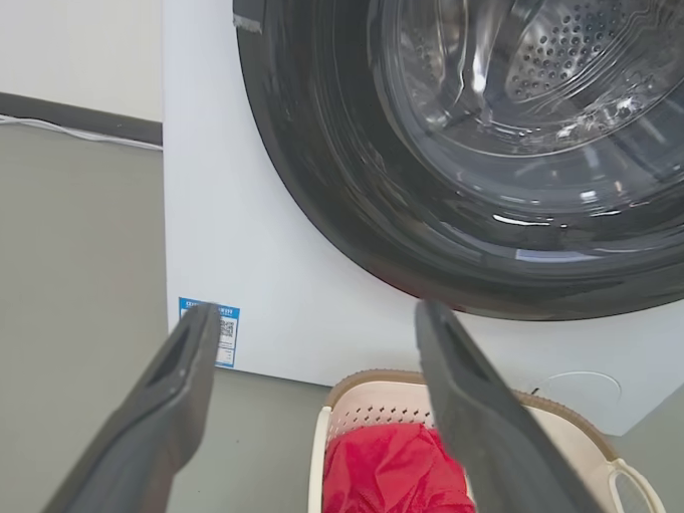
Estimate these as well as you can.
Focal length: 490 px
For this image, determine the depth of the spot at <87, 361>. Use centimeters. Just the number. 58.1
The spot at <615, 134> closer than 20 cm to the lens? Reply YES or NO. NO
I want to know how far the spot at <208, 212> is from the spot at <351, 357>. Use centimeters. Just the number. 25.0
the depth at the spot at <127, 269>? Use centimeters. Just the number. 71.2
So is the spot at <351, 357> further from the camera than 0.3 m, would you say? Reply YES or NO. YES
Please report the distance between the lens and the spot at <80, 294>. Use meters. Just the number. 0.654
